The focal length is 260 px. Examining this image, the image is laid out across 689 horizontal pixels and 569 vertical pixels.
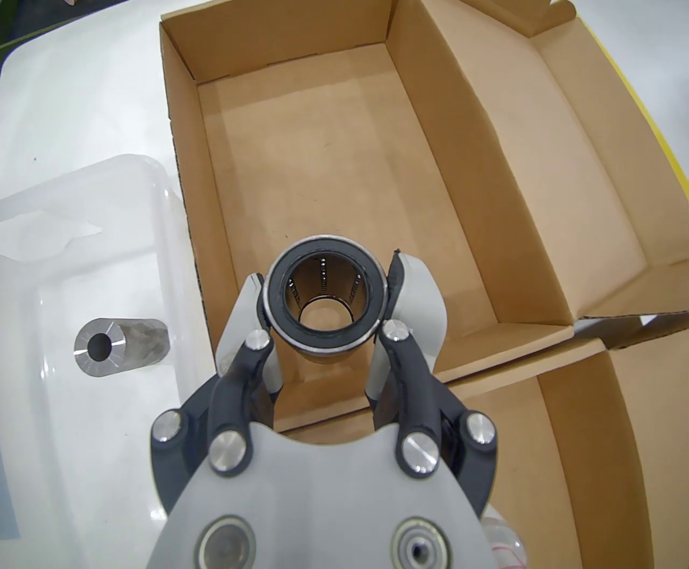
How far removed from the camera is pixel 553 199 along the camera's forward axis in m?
0.170

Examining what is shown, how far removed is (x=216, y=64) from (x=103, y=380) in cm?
30.1

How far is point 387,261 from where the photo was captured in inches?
8.62

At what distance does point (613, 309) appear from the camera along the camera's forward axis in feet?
0.477

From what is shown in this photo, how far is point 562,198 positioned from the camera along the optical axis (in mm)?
175

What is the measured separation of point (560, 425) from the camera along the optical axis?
0.187 meters

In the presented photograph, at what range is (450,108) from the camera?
0.200m

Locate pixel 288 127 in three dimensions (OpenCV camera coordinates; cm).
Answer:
(-4.5, -13.8, 24.1)

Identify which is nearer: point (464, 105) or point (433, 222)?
point (464, 105)

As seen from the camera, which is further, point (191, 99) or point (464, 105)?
point (191, 99)

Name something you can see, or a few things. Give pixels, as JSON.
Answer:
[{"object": "round linear bearing", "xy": [326, 295]}, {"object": "clear plastic tray", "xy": [81, 226]}]

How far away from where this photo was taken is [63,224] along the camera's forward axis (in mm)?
159

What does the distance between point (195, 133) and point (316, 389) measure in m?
0.224

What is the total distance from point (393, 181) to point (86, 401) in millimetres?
322

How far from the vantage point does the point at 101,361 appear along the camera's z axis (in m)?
0.158

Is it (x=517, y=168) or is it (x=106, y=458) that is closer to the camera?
(x=517, y=168)

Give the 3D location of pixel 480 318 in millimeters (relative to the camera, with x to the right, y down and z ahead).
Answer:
(120, 38, 210)

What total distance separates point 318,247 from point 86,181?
0.135 meters
